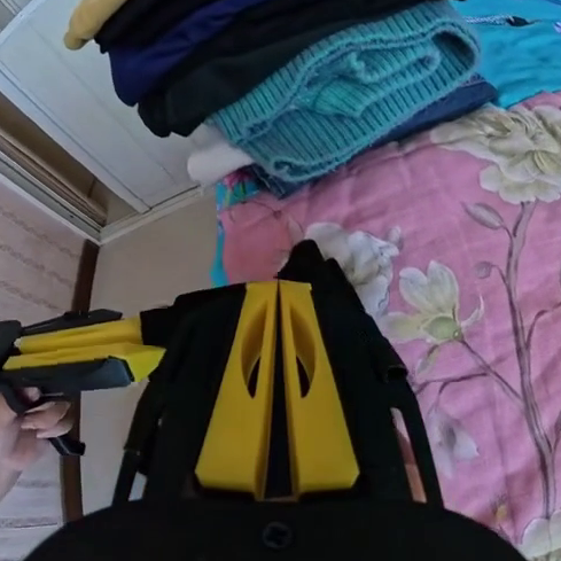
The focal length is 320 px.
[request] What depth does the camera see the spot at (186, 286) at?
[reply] About 1.16m.
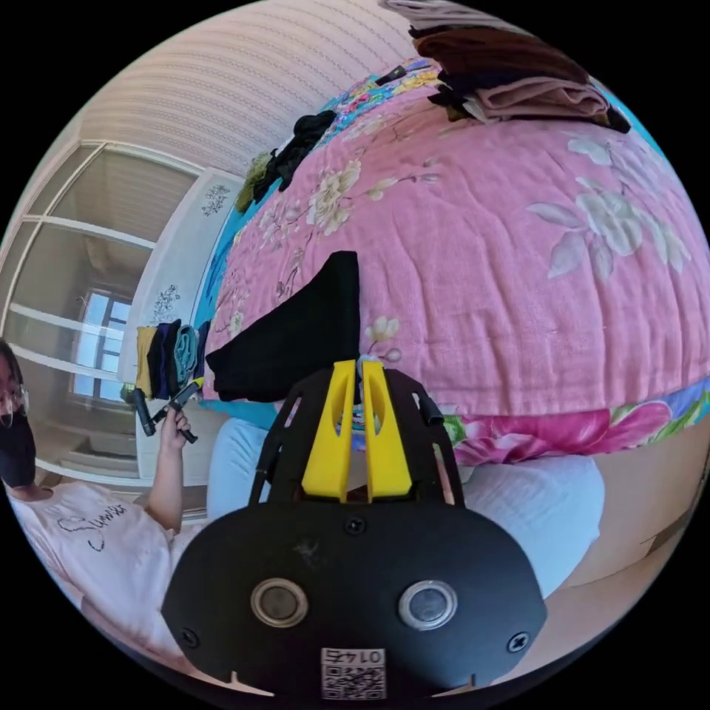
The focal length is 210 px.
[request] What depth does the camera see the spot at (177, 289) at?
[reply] About 1.06m.
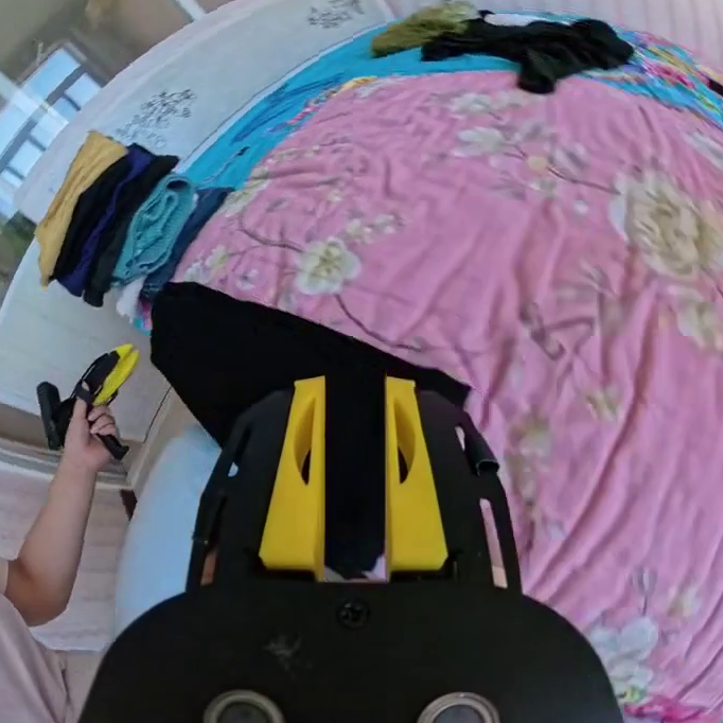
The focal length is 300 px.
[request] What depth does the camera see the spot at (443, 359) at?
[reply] About 0.27m.
